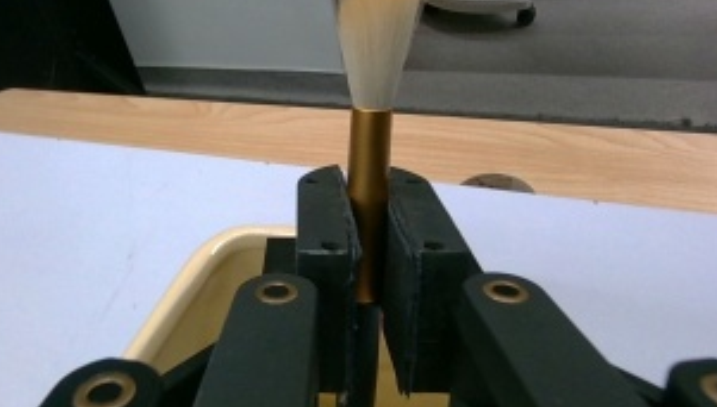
### What's the distance from my viewpoint to the makeup brush at (372, 84) (mm)? Tell me briefly.
Looks like 90 mm.

### What's the distance from my viewpoint to the spot at (44, 353) (mm)? Tell me briefly.
Looks like 256 mm.

### What's the distance from my viewpoint to the spot at (79, 44) (mm)? Tell me briefly.
Looks like 1373 mm.

### What's the distance from my viewpoint to the spot at (275, 332) (mm)? Tell me briefly.
Looks like 63 mm.

### What's the distance from my viewpoint to the spot at (75, 303) (mm)? Tell me briefly.
Looks like 278 mm.

### What's the distance from my viewpoint to the spot at (527, 217) (mm)? Tell me briefly.
Looks like 286 mm.

### Camera distance of the spot at (234, 53) (mm)? Tell me briefly.
1536 mm from the camera.

### Give me the depth of the spot at (160, 72). Use mm. Tell me briefly.
About 1650 mm.

